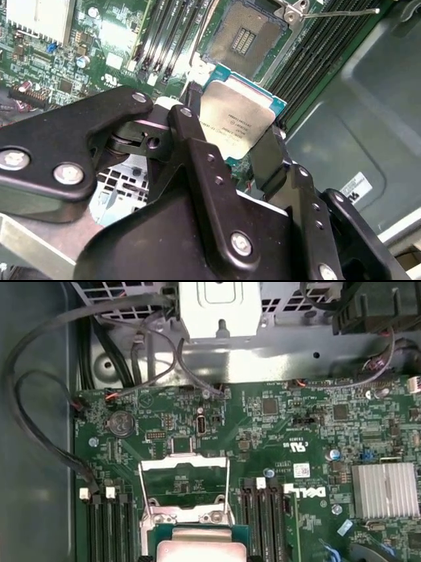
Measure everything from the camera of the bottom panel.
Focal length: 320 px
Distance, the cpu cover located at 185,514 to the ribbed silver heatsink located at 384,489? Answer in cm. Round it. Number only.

16

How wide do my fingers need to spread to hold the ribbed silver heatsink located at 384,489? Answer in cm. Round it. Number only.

5

